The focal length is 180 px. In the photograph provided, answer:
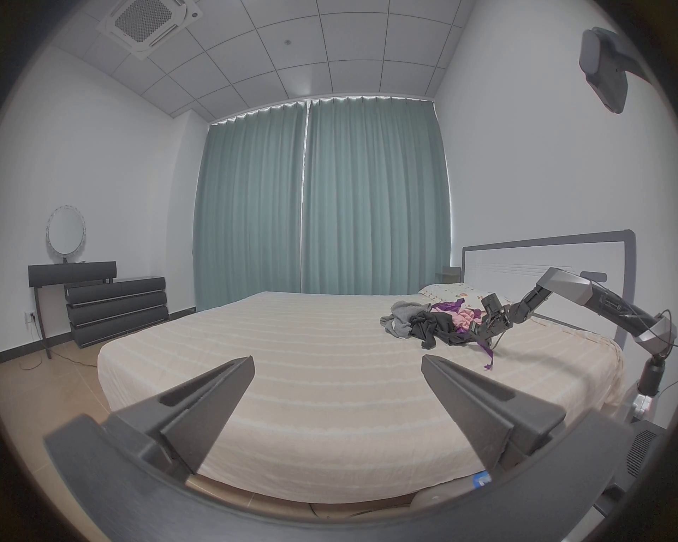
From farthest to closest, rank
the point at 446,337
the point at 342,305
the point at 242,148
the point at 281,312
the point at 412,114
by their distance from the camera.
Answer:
the point at 242,148 > the point at 412,114 > the point at 342,305 > the point at 281,312 > the point at 446,337

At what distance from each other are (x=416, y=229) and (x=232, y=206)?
7.444ft

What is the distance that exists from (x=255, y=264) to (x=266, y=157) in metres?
1.357

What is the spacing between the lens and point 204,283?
220.4cm

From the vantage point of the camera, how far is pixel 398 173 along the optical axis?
6.142ft

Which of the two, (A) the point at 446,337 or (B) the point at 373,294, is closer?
(A) the point at 446,337

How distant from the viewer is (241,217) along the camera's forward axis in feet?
6.809

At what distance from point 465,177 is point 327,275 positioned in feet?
5.811

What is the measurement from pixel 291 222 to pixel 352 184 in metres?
0.806

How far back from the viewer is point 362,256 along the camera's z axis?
1.973m

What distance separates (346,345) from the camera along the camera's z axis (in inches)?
25.50

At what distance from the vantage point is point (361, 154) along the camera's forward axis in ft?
6.202

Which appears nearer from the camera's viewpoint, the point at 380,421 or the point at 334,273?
the point at 380,421

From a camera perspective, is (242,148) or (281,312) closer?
(281,312)

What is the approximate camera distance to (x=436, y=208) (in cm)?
186.9

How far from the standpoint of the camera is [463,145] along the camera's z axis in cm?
137.1

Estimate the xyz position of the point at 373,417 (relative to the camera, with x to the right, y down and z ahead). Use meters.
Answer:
(0.072, 0.298, 0.308)

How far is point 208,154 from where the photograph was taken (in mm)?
2064

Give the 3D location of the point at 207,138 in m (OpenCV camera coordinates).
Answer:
(-2.024, -2.061, 2.052)

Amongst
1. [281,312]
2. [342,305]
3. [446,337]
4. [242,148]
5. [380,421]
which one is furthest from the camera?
[242,148]

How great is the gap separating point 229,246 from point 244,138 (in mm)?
1511

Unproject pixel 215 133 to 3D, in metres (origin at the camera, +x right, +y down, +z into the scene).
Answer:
(-1.871, -2.106, 2.039)

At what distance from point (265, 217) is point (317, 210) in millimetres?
647
